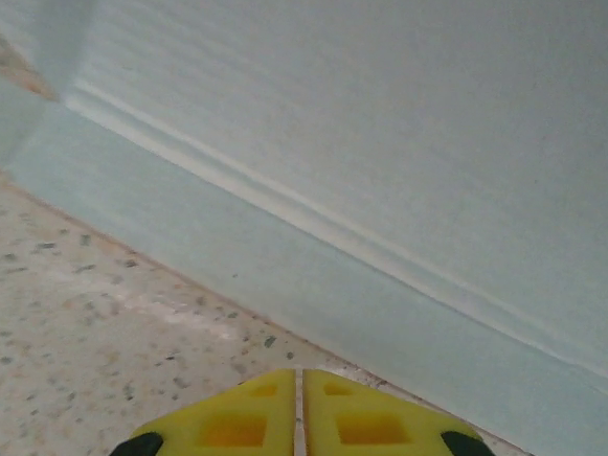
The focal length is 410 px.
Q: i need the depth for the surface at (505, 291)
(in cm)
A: 11.5
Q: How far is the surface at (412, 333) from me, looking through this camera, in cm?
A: 11.8
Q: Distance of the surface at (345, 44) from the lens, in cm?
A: 10.7
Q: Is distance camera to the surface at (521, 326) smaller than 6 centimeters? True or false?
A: false
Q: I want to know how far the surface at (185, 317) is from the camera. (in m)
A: 0.121
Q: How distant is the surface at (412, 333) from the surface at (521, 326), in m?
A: 0.031
